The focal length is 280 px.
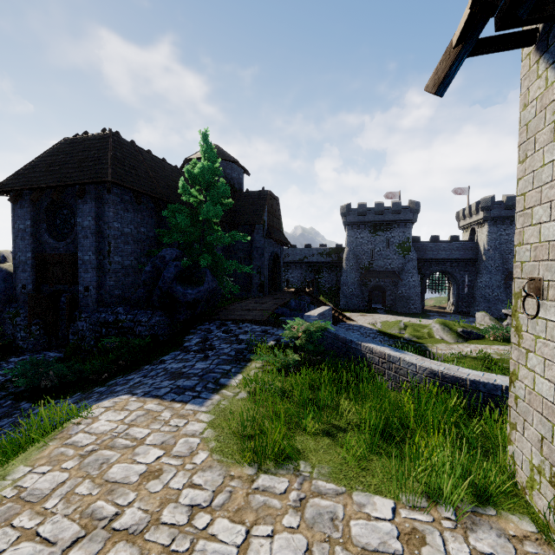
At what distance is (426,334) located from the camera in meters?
17.7

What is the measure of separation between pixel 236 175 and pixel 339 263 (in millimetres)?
28467

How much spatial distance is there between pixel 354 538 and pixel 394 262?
4526 cm

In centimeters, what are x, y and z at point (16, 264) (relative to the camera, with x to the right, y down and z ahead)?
(-1242, -64, 1323)

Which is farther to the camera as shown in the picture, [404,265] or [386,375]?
[404,265]

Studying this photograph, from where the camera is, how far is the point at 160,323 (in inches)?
434

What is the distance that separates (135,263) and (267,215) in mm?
12518

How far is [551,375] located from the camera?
257 centimetres

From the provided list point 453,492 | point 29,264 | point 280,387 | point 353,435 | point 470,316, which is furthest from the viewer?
point 470,316

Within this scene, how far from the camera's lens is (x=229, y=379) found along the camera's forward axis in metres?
6.05

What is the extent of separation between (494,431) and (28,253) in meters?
17.6

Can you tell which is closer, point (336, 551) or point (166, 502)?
point (336, 551)

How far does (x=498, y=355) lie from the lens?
13.3 m

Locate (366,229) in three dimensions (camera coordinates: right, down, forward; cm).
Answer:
(1435, -777, 4481)

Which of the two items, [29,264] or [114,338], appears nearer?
[114,338]

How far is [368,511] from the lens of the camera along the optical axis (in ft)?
9.07

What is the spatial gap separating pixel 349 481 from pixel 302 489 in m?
0.55

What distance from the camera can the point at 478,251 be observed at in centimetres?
4306

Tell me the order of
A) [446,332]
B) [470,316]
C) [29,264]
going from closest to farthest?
[29,264] → [446,332] → [470,316]

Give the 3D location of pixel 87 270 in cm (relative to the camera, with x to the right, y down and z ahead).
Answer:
(-830, -28, 1209)

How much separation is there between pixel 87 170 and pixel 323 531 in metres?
14.8

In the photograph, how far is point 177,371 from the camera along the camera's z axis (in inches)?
268

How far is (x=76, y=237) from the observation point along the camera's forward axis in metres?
12.6
